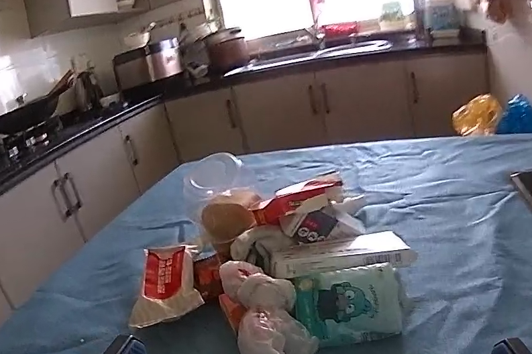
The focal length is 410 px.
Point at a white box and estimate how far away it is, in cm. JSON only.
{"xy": [346, 253], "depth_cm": 33.3}
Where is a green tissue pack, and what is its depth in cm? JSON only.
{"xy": [349, 303], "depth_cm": 29.3}
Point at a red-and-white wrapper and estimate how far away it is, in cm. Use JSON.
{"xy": [165, 283], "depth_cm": 36.3}
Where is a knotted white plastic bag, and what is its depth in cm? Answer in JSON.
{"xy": [269, 326], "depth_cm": 26.2}
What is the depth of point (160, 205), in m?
0.62
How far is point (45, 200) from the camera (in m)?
1.07
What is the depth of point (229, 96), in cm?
170.9
